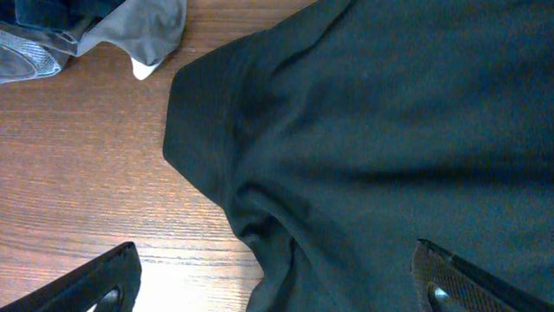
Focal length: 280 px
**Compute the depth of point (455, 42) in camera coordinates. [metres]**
The estimated depth of point (455, 42) from the camera is 0.19 metres.

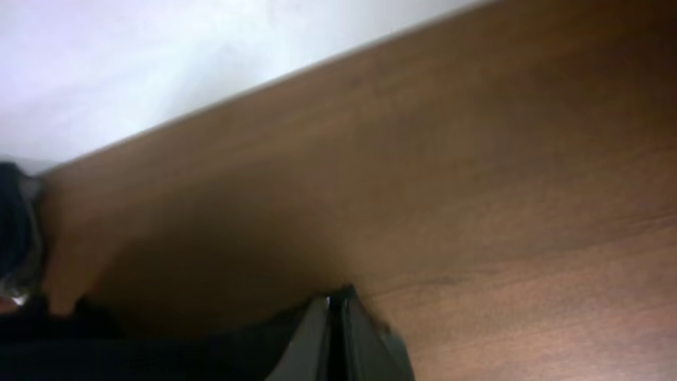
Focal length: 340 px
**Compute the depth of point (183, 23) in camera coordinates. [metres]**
The estimated depth of point (183, 23) from the camera is 0.49 metres.

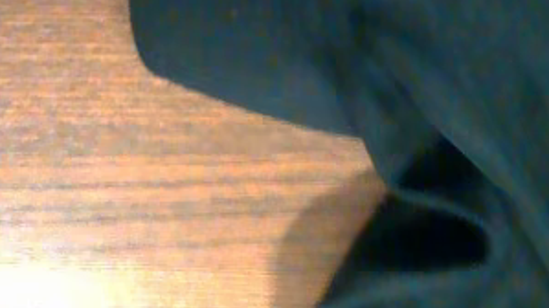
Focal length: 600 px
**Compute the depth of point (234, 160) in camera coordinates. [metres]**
The estimated depth of point (234, 160) from the camera is 0.20 metres.

